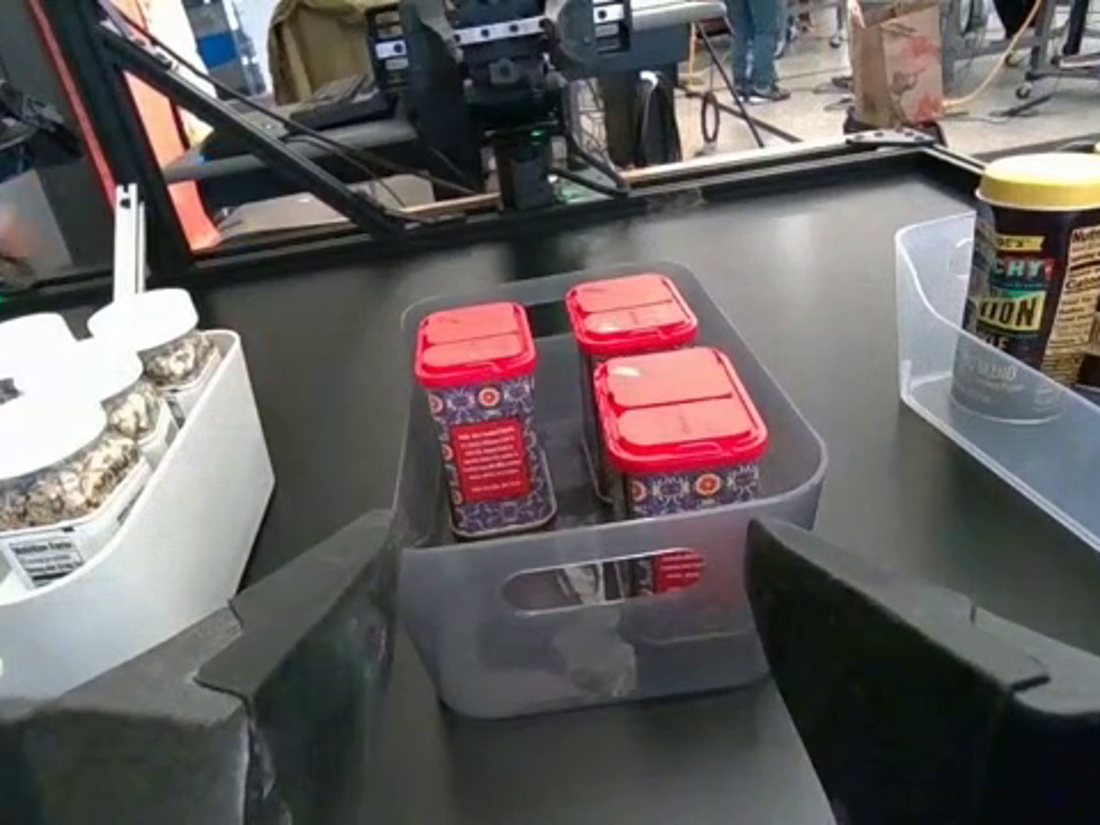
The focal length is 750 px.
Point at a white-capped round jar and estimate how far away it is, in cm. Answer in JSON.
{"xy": [92, 367], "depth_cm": 29.8}
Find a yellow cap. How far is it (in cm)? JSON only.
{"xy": [1064, 179], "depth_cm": 29.0}
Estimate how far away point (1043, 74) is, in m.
3.549
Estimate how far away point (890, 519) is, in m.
0.315
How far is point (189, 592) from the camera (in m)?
0.282
